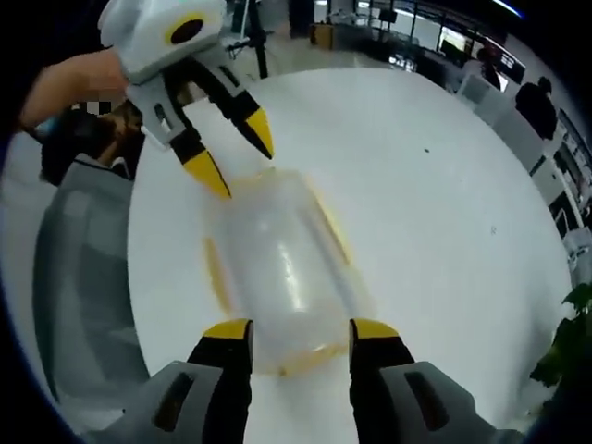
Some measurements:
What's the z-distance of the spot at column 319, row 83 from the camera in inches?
Approximately 18.1 inches
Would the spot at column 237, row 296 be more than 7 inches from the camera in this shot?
Yes
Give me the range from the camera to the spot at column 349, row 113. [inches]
Approximately 14.7 inches
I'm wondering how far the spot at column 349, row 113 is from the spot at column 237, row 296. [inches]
Approximately 16.3 inches
